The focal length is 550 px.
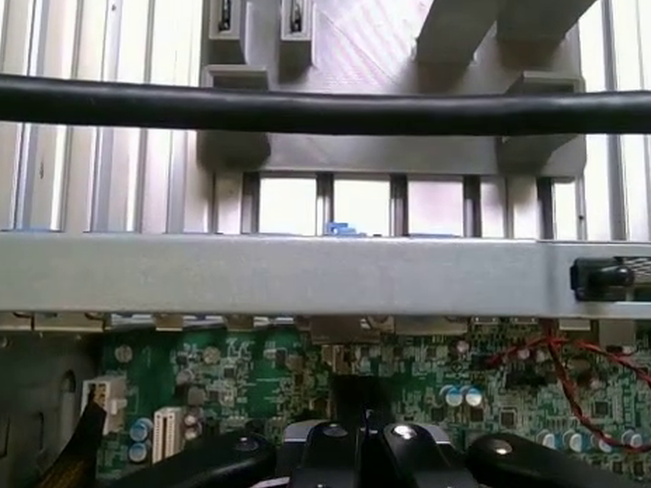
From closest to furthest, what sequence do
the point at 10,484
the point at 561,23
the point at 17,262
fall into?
the point at 17,262, the point at 10,484, the point at 561,23

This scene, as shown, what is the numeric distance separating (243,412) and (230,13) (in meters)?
0.198

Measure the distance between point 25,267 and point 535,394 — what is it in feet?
0.765

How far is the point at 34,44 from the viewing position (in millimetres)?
298

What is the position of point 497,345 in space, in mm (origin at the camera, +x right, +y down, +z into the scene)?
(83, 49, 268)

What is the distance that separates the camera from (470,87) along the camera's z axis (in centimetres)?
30.3

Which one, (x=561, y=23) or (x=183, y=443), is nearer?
(x=183, y=443)

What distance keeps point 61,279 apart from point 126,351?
6.32 inches

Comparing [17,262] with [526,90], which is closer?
[17,262]

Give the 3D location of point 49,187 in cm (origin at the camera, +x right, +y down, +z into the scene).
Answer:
(-14.6, -3.0, 28.8)

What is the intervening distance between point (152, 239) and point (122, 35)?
0.231 meters

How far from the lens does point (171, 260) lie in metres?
0.115

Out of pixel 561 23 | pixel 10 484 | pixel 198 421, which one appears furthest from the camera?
pixel 561 23

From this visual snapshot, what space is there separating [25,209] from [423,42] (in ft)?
0.740

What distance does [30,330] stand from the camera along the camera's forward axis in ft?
0.509

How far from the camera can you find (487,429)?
0.858ft

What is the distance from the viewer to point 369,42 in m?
0.303

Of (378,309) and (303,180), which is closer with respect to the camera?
(378,309)

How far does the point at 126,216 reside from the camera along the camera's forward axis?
0.289 metres

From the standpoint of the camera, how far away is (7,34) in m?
0.298

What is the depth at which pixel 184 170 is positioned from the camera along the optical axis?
0.970 feet

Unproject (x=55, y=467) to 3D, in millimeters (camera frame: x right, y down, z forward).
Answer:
(-96, 79, 191)

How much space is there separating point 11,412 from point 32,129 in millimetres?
162
